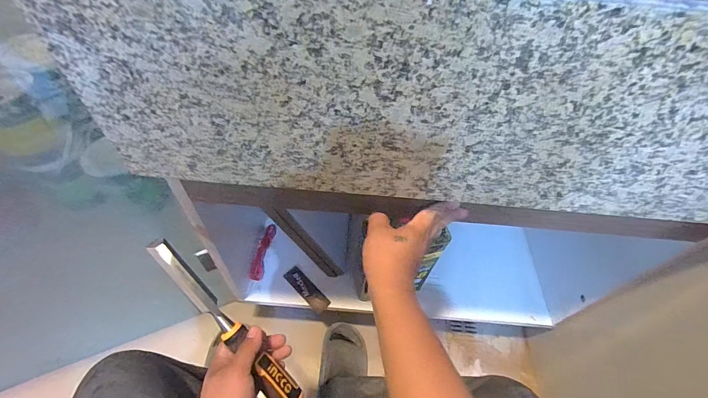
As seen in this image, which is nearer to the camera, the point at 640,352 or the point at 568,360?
the point at 640,352

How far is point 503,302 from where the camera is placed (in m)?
0.88

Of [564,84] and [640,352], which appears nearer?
[564,84]

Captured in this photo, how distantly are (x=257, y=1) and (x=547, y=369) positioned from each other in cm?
95.9

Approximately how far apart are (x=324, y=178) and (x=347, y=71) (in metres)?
0.14

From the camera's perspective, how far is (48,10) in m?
0.25

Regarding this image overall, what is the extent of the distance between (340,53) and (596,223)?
0.46 meters

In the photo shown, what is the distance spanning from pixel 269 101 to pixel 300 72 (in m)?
0.04

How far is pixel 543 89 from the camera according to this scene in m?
0.28

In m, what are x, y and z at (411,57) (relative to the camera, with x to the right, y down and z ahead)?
(0.045, -0.110, 0.260)

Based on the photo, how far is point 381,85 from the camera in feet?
0.92

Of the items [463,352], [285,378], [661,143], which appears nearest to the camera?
[661,143]

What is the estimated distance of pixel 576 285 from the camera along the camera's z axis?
762 millimetres

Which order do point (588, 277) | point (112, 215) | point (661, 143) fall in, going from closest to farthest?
1. point (661, 143)
2. point (588, 277)
3. point (112, 215)

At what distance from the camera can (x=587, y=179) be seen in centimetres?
36.0

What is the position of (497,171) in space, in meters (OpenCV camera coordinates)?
(0.153, -0.029, 0.357)

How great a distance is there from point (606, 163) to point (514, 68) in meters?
0.17

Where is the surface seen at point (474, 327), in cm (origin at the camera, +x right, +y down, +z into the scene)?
(35.9, 38.2, 98.9)

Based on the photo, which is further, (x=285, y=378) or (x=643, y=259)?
(x=643, y=259)

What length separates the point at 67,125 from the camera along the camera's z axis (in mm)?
1004

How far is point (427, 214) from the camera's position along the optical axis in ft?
1.37

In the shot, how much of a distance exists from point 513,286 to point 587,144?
2.134 ft

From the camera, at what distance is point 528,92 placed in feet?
0.92
